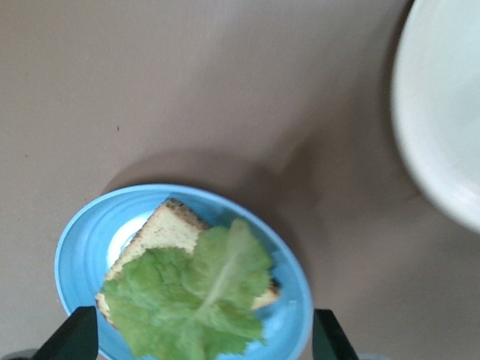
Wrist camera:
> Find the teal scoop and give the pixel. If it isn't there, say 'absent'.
absent
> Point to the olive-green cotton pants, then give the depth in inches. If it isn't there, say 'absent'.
absent
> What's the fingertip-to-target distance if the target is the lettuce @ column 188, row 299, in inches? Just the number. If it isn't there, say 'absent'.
4.0
